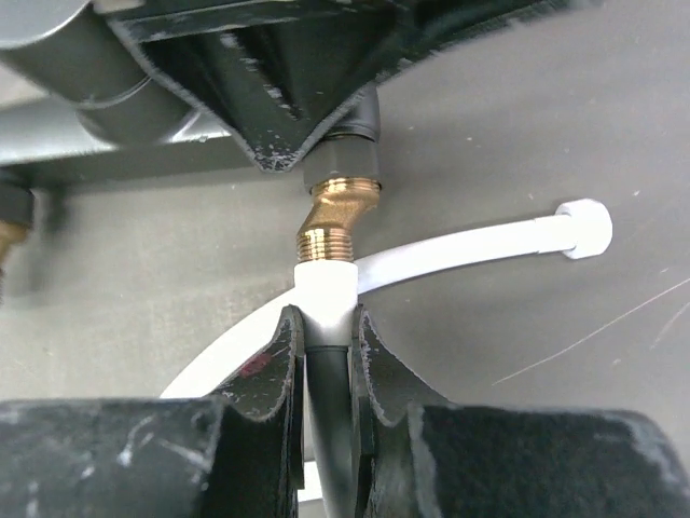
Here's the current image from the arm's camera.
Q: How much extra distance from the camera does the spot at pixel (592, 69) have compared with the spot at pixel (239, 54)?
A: About 10.5 centimeters.
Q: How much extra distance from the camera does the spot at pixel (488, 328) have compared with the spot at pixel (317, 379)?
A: About 5.2 centimeters.
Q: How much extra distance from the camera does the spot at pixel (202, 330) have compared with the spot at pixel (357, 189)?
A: About 4.1 centimeters.
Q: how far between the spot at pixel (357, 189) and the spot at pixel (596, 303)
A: 12.4 centimeters
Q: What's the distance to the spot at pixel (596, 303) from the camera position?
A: Roughly 18.7 centimeters from the viewpoint.
